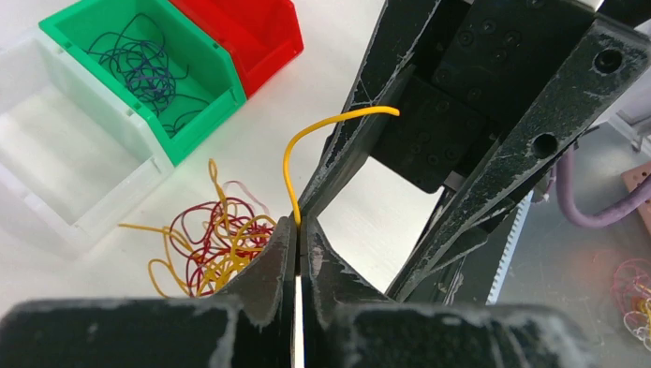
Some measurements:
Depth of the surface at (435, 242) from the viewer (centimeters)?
About 14.8 centimeters
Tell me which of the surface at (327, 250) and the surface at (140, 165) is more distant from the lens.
The surface at (140, 165)
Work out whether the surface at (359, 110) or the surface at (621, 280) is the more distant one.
The surface at (621, 280)
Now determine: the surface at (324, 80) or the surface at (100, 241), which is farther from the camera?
The surface at (324, 80)
